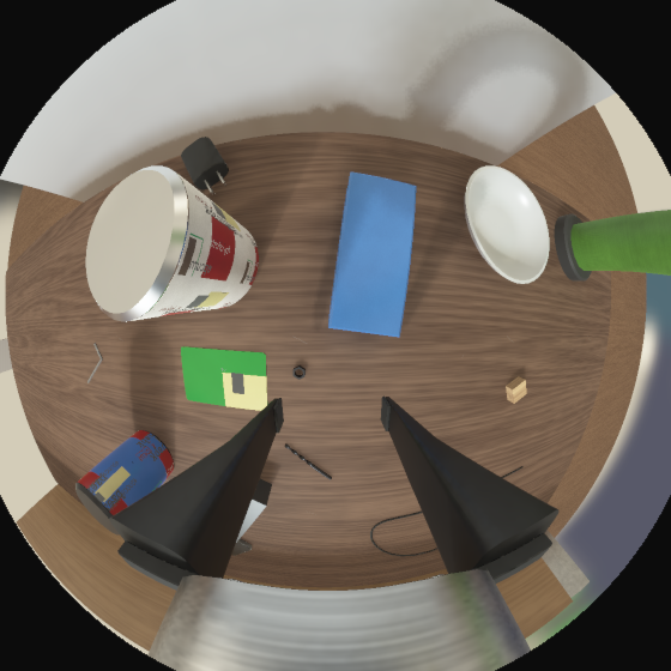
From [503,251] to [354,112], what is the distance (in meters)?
0.48

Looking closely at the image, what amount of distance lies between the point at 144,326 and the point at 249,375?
0.13 meters

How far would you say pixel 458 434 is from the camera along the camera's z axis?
20.7cm

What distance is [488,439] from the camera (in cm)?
21.1

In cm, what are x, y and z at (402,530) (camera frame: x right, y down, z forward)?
(9.3, 27.2, 23.2)

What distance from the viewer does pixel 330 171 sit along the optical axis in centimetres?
16.2

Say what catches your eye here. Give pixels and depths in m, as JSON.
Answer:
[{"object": "nut", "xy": [302, 369], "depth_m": 0.183}, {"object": "bowl", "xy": [507, 224], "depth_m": 0.169}, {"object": "card", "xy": [225, 378], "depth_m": 0.186}, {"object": "charger", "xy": [204, 163], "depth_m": 0.132}, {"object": "can", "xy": [165, 249], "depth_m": 0.066}, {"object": "block", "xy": [373, 255], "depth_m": 0.136}]

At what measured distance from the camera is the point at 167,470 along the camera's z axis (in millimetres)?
181

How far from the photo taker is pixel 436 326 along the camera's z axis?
0.613 ft

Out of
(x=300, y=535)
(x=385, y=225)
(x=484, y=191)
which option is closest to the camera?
(x=385, y=225)

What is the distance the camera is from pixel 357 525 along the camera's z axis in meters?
0.23

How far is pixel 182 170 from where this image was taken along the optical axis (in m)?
0.15

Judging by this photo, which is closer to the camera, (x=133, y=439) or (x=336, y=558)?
(x=133, y=439)

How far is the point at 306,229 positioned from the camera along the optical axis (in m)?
0.17

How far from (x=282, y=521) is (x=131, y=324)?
291 mm

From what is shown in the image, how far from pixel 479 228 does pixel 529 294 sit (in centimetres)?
9.4

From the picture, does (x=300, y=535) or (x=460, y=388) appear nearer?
(x=460, y=388)

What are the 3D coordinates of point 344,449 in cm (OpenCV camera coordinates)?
(0.9, 11.0, 20.3)
